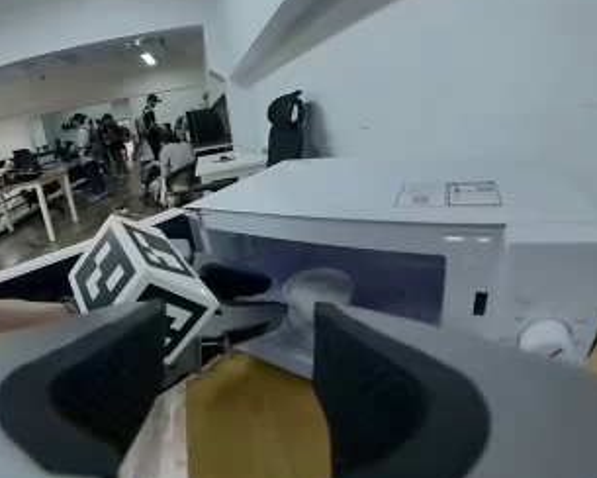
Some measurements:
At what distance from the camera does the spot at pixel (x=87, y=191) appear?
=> approximately 4127 mm
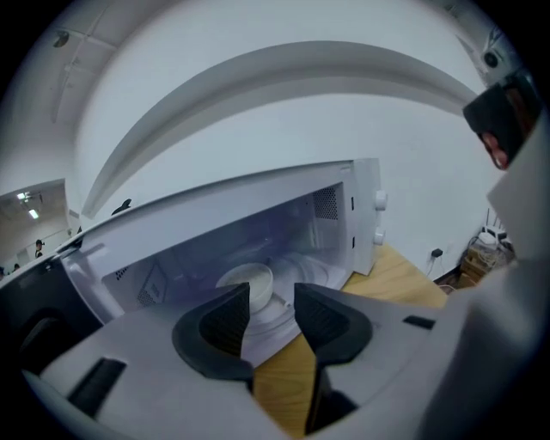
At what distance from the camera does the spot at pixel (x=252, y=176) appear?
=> approximately 97 mm
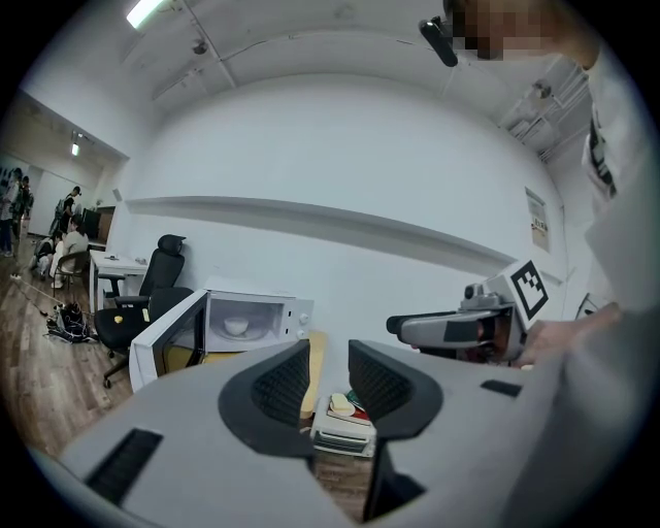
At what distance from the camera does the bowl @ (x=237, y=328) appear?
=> approximately 569 mm
